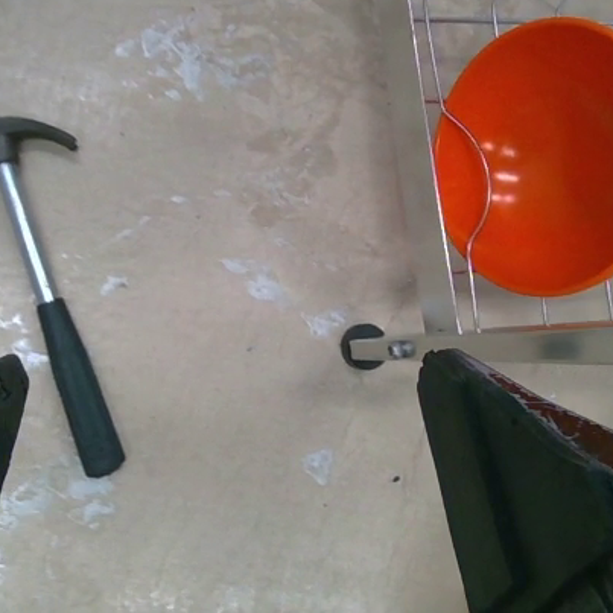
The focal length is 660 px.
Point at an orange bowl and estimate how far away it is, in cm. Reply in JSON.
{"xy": [565, 102], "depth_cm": 27.5}
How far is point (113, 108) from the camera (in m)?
0.32
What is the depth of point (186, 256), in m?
0.32
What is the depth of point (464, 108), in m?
0.30
